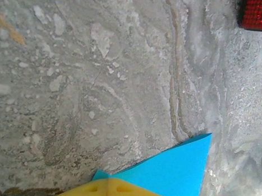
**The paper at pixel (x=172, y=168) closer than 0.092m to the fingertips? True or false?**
True

